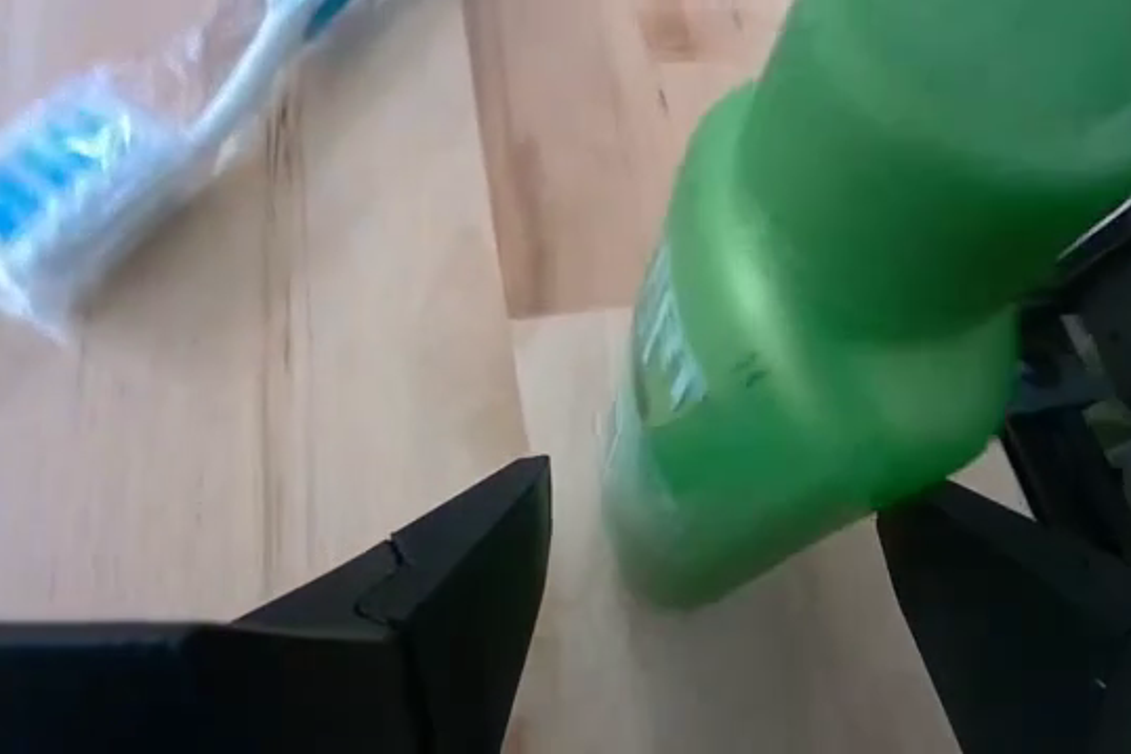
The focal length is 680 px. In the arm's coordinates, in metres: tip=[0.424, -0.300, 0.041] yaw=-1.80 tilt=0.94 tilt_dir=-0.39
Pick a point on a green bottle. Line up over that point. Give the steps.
Green bottle: pixel (862, 313)
Spot straight below the gripper: (718, 501)
Gap right in the image ≈ -0.007 m (measured in the arm's xy plane; from this camera angle, the point appears right of the landing spot)
Gap up in the image ≈ -0.011 m (measured in the arm's xy plane; from this camera angle, the point appears above the landing spot)
Image right, in the arm's axes = (cos(yaw), sin(yaw)) = (cos(-1.80), sin(-1.80)) = (-0.227, -0.974)
Image up, in the arm's axes = (-sin(yaw), cos(yaw)) = (0.974, -0.227)
Move = gap right × image right + gap up × image up = -0.007 × (-0.227, -0.974) + (-0.011) × (0.974, -0.227) = (-0.009, 0.009) m
New position = tip + move = (0.424, -0.300) + (-0.009, 0.009) = (0.415, -0.291) m
Distance to move = √((-0.009)² + 0.009²) = 0.013 m
Lined up before the move (within 0.02 m)? 0.013 < 0.02, so yes
